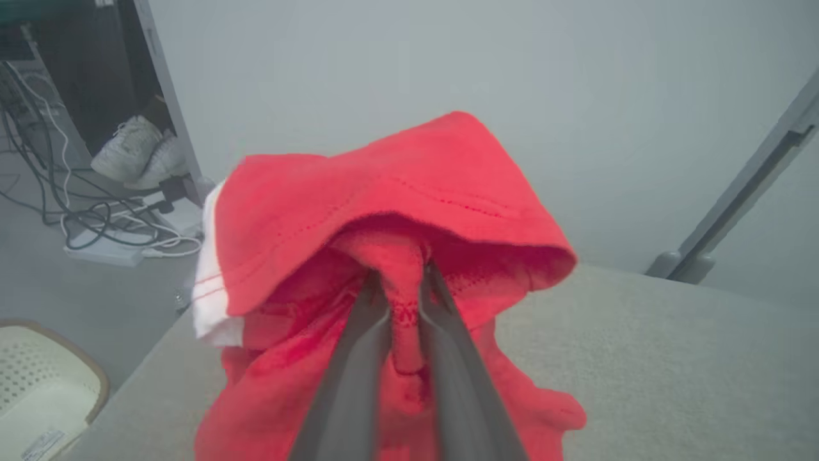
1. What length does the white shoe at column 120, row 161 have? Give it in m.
In real life, the white shoe at column 120, row 161 is about 0.205 meters long.
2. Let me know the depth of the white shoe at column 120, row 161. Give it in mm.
From where the picture was taken, the white shoe at column 120, row 161 is about 860 millimeters away.
